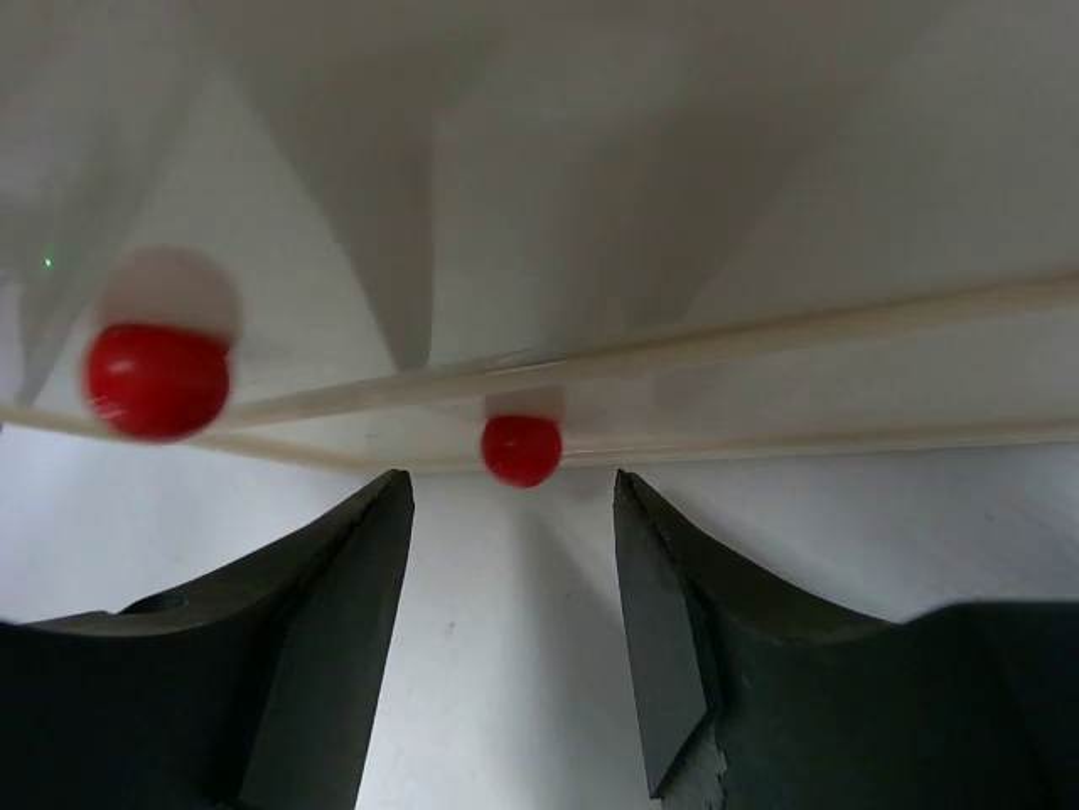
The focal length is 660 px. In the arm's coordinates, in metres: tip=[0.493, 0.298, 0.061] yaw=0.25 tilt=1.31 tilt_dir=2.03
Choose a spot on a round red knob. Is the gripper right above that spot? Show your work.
Round red knob: pixel (155, 380)
Where the gripper would land: (512, 488)
Error right in the picture ≈ 0.003 m
Error up in the picture ≈ -0.001 m
Picture right, in the arm's axes = (cos(yaw), sin(yaw)) = (cos(0.25), sin(0.25)) = (0.969, 0.247)
Picture up, in the arm's axes = (-sin(yaw), cos(yaw)) = (-0.247, 0.969)
Move = error right × picture right + error up × picture up = 0.003 × (0.969, 0.247) + (-0.001) × (-0.247, 0.969) = (0.003, 0.000) m
Goal = tip + move = (0.493, 0.298) + (0.003, 0.000) = (0.496, 0.298) m
Distance to move = √(0.003² + 0.000²) = 0.003 m
Lined up (within 0.02 m)? 0.003 < 0.02, so yes
